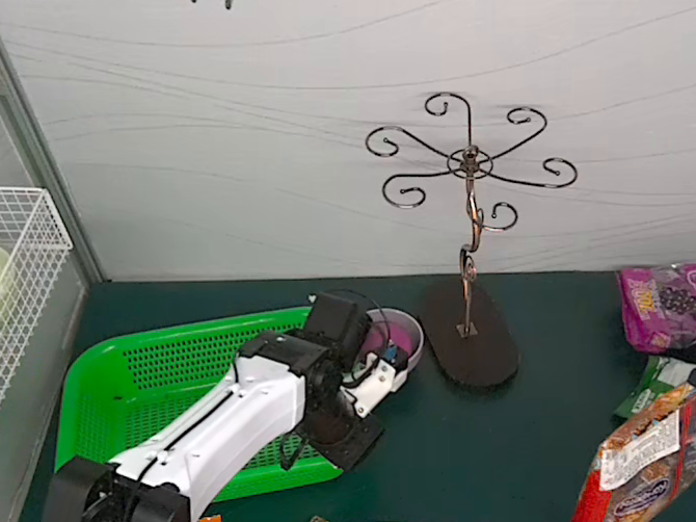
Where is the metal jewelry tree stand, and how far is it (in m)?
(470, 330), 1.145 m
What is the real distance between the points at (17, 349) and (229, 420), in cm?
28.6
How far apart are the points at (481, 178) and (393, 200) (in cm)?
12.3
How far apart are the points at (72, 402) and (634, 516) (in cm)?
69.6
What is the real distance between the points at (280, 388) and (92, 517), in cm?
17.8
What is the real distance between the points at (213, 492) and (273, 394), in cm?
9.7
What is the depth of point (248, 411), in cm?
59.4
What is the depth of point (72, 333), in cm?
119.3
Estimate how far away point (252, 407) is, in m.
0.60
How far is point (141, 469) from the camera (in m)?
0.51
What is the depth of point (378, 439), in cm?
82.7
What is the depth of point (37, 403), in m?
1.11
